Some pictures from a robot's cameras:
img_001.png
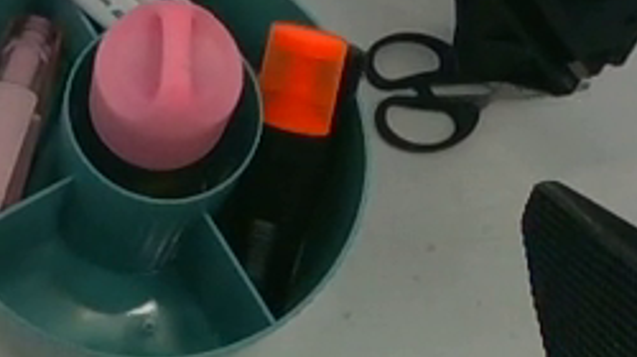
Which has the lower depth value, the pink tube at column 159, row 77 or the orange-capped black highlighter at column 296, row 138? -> the pink tube
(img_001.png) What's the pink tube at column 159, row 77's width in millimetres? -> ~42 millimeters
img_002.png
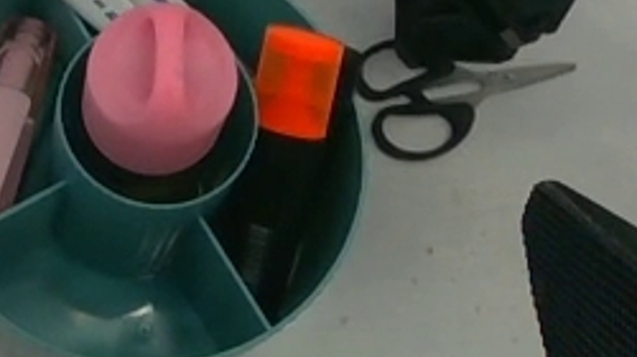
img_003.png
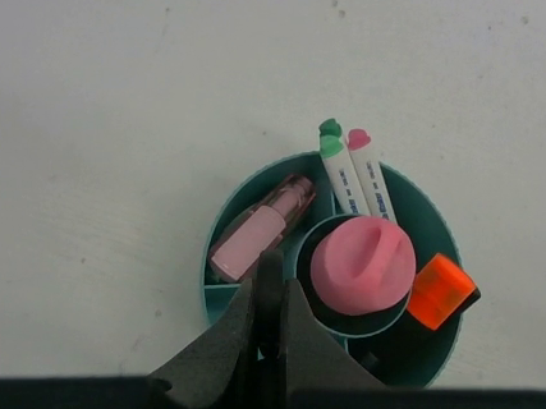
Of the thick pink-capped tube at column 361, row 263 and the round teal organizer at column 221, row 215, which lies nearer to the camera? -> the thick pink-capped tube
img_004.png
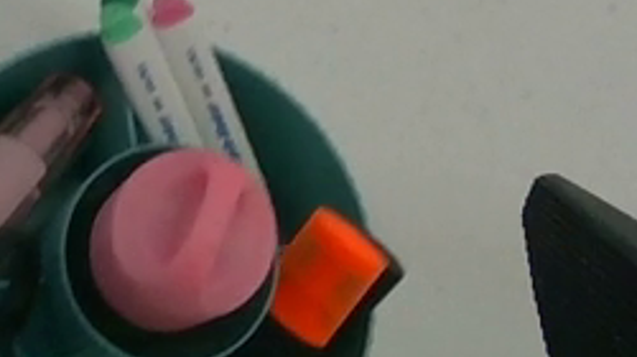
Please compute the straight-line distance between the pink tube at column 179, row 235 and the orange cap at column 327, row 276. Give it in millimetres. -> ~72 millimeters
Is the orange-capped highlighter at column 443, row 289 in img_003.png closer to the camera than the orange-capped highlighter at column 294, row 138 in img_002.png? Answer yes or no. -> yes
